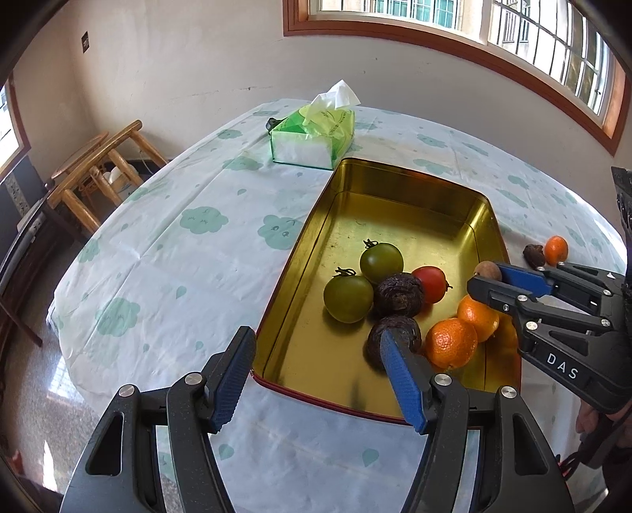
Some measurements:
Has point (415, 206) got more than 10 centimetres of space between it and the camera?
yes
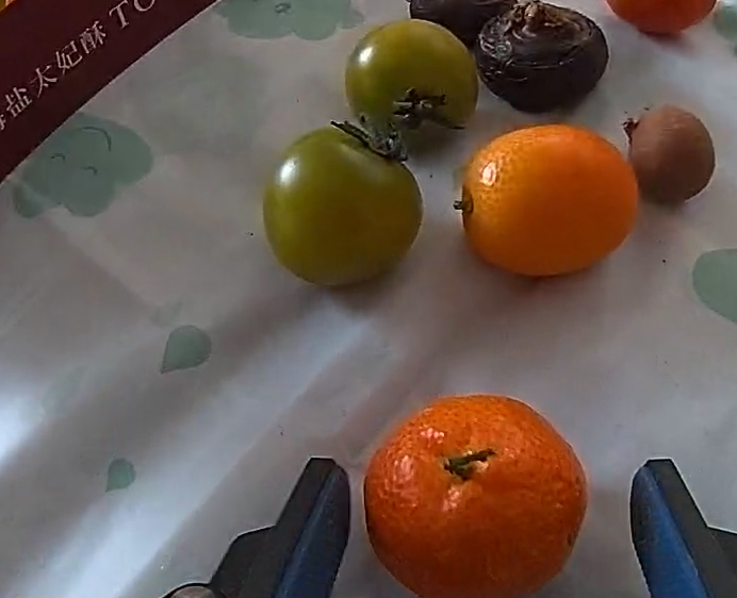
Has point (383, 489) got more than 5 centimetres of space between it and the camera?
yes
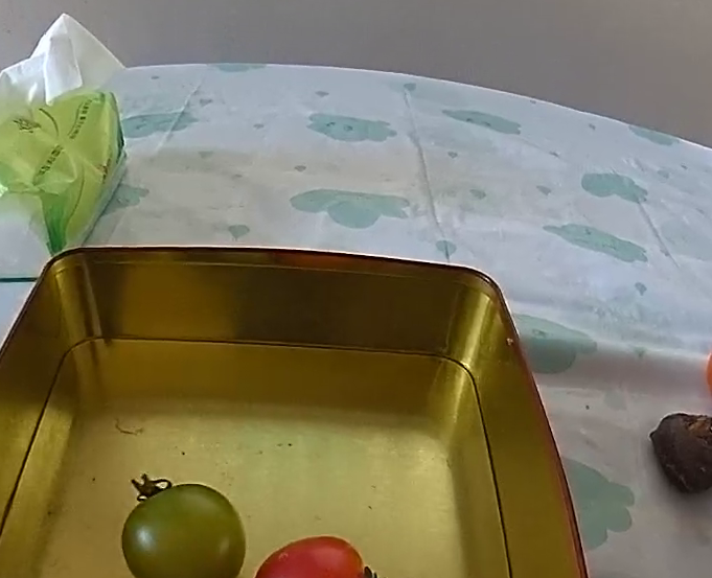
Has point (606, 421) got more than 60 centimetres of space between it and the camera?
no
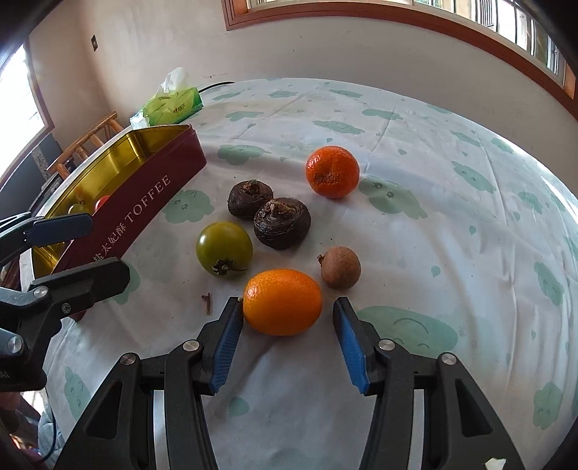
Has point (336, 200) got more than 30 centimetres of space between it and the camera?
no
